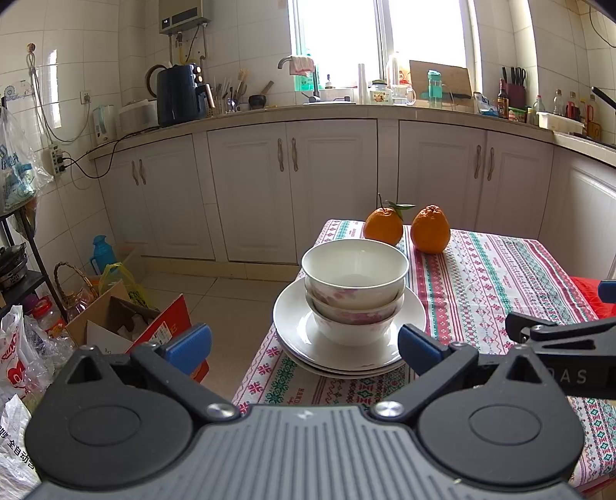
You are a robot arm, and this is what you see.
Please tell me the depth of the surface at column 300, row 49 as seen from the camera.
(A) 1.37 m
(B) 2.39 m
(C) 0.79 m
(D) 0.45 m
(A) 1.37 m
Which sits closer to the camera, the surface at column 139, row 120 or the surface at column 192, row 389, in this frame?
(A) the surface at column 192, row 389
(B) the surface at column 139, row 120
(A) the surface at column 192, row 389
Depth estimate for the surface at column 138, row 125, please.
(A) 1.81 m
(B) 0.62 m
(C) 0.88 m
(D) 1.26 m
(D) 1.26 m
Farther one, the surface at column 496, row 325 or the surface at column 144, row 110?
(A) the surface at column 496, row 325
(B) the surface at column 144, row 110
(B) the surface at column 144, row 110
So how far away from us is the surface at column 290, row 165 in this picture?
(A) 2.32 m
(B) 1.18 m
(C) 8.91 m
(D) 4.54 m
(B) 1.18 m
